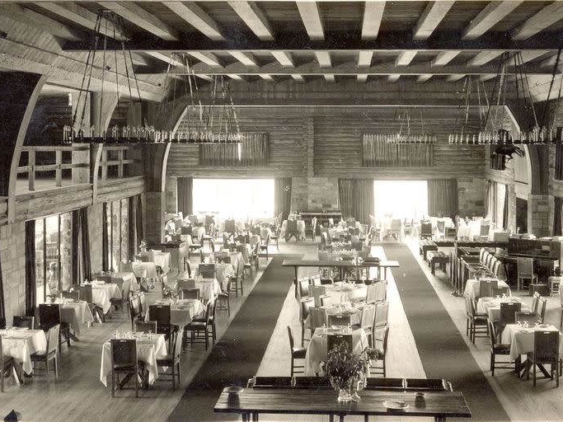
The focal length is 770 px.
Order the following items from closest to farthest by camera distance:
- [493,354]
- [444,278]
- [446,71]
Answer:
[493,354]
[446,71]
[444,278]

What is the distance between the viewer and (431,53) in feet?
49.9

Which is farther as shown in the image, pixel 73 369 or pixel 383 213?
pixel 383 213

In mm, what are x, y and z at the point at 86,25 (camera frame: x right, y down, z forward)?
(-2877, -2725, 11426)

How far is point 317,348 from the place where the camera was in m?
11.1

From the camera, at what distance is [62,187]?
1566 cm

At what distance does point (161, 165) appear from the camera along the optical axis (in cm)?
2202

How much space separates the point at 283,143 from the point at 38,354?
18991 mm

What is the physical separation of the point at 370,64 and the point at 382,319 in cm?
589

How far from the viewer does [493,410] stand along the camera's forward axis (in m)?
9.85

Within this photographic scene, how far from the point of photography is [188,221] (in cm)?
2748

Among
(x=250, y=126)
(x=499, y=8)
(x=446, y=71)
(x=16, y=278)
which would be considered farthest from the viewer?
(x=250, y=126)

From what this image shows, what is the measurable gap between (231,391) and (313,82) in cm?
1431

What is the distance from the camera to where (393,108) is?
93.1 feet

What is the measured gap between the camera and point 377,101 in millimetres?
21029

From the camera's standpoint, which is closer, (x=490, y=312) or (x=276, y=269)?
(x=490, y=312)

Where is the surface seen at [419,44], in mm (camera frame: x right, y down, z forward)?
(2124, -2561, 11868)

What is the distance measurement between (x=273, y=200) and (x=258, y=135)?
265 centimetres

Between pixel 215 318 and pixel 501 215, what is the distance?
14.6 metres

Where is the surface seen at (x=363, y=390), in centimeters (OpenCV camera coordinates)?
(85, 186, 804)

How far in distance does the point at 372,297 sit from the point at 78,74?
264 inches

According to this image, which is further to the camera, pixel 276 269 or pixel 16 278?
pixel 276 269

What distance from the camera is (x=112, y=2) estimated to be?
364 inches
